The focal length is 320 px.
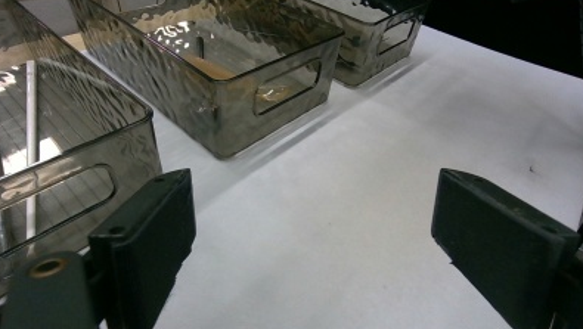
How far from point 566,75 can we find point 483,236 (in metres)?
0.535

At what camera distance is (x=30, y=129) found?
266mm

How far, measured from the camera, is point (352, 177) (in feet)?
0.898

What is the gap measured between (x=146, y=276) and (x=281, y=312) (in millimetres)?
140

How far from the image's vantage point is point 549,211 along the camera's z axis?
0.269m

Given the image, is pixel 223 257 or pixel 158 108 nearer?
pixel 223 257

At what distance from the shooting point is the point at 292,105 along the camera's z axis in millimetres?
301

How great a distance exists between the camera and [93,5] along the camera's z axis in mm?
293

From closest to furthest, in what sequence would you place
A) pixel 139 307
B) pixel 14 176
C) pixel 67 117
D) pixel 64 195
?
1. pixel 139 307
2. pixel 14 176
3. pixel 64 195
4. pixel 67 117

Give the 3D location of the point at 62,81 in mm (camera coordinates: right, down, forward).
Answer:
(-216, -78, 298)

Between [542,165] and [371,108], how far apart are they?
17.4cm

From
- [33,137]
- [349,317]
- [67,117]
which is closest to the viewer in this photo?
[349,317]

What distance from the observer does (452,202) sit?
8.8 centimetres

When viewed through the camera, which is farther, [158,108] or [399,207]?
[158,108]

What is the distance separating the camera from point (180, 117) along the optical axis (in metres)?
0.280

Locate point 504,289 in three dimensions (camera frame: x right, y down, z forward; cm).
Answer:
(4.9, 2.9, 7.3)

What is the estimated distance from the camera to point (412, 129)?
0.332m

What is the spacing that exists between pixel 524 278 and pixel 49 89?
389mm

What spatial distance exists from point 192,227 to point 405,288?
0.164 m

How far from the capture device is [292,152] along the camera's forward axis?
28.8 centimetres

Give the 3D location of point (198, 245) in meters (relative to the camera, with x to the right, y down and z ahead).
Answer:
(-0.062, 0.054, 0.213)

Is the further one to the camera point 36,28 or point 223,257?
point 36,28

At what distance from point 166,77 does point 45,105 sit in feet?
0.429
